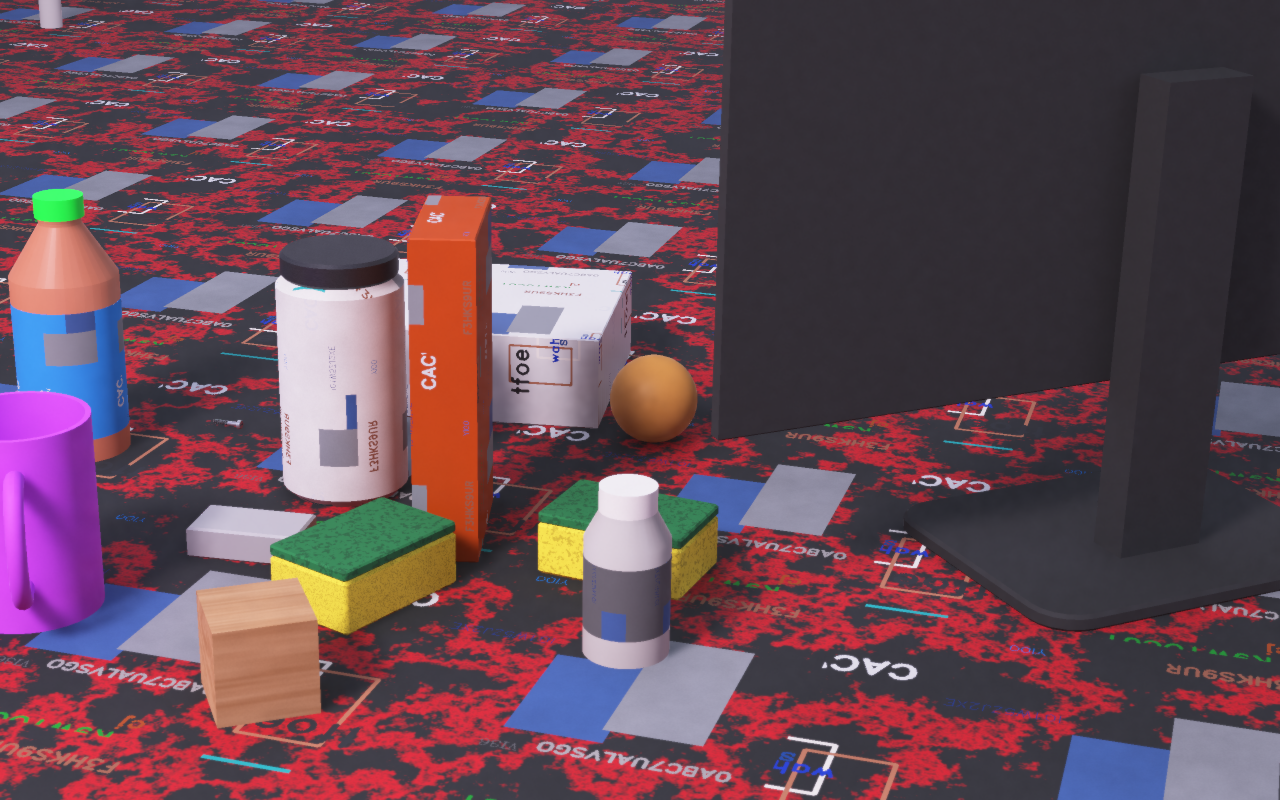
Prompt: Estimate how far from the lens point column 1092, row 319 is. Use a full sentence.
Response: From where the picture was taken, point column 1092, row 319 is about 1.160 m away.

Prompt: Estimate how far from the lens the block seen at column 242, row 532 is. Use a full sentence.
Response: From where the picture was taken, the block seen at column 242, row 532 is about 1.181 m away.

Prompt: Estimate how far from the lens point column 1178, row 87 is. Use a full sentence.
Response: From where the picture was taken, point column 1178, row 87 is about 1.100 m away.

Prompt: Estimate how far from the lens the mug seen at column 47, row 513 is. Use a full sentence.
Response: From where the picture was taken, the mug seen at column 47, row 513 is about 1.082 m away.

